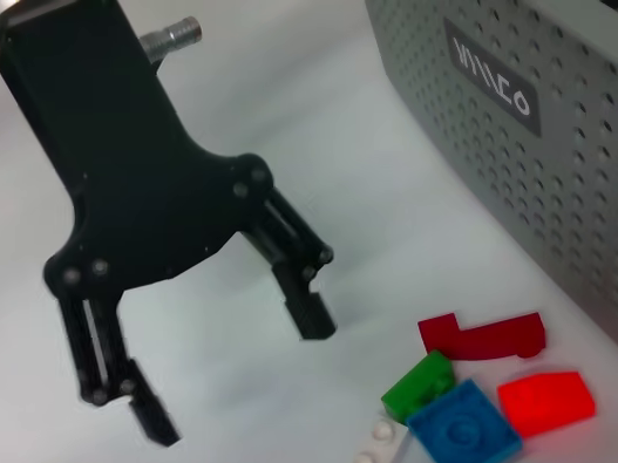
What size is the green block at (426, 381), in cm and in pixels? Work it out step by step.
Physical size ≈ 3.3 cm
Edge pixels: (388, 414), (450, 362)
Size in the image = √((450 - 388)² + (414 - 362)²) = 81 px
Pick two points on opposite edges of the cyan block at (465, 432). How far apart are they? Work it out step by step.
Physical size ≈ 3.1 cm
Edge pixels: (432, 457), (496, 409)
Size in the image = √((496 - 432)² + (457 - 409)²) = 80 px
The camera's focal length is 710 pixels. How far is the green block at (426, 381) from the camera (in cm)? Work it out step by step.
Depth = focal length × physical size / size in the image = 710 × 3.3 / 81 = 28.9 cm
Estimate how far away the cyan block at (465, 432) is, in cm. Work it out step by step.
Depth = focal length × physical size / size in the image = 710 × 3.1 / 80 = 27.5 cm
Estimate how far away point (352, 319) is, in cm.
33.5
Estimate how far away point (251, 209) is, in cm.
23.1
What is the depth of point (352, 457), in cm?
29.9
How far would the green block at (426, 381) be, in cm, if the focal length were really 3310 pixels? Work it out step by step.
Depth = focal length × physical size / size in the image = 3310 × 3.3 / 81 = 134.9 cm
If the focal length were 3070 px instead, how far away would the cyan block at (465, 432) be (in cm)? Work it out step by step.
Depth = focal length × physical size / size in the image = 3070 × 3.1 / 80 = 119.0 cm
